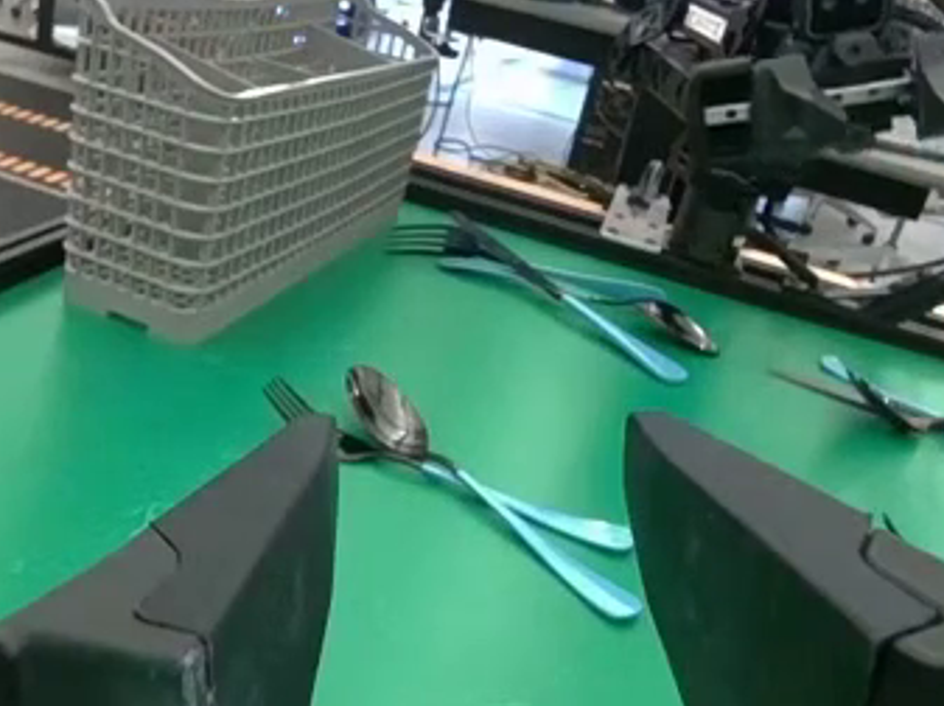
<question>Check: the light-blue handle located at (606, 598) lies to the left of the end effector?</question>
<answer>Nope</answer>
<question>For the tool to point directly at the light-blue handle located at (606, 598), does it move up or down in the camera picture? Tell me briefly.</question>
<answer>Direction: down.</answer>
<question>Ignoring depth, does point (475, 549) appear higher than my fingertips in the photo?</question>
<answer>Nope.</answer>
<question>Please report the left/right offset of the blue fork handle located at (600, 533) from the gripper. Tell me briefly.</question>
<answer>I'd say 7.3 cm to the right.</answer>
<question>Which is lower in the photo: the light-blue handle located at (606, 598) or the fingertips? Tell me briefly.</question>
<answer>In the photo, the light-blue handle located at (606, 598) appears lower than the fingertips.</answer>
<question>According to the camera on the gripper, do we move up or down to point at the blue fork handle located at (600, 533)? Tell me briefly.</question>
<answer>Nudge it down.</answer>
